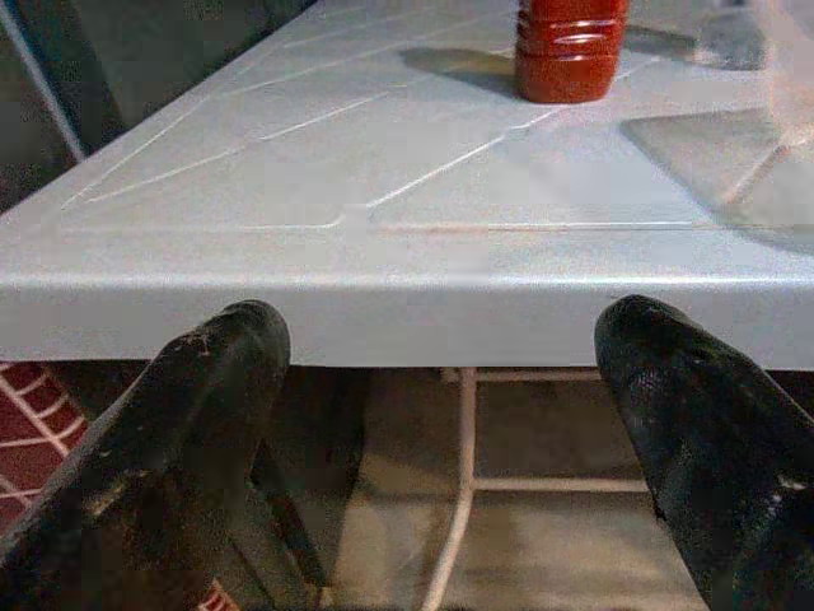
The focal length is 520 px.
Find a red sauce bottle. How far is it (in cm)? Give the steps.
Pixel: (569, 38)
Edges: (517, 51), (618, 51)
Size in the image = 618 - 517 = 101 px
Real size ≈ 5.4 cm
Distance = focal length · real size / size in the image = 520 · 5.4 / 101 = 27.8 cm
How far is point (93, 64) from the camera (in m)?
0.31
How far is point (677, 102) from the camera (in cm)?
27.7
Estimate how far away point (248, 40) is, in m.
0.53
